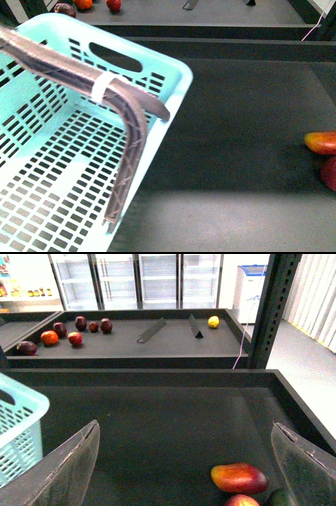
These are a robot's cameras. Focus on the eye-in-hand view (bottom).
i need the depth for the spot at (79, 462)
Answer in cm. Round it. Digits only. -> 8
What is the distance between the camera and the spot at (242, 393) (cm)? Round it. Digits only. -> 81
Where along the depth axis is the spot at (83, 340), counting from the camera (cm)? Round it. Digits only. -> 125
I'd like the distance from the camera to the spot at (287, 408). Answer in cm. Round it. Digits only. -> 69
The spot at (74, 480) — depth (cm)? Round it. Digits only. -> 8
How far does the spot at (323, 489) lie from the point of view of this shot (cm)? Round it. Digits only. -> 7
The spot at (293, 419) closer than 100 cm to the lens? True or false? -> true
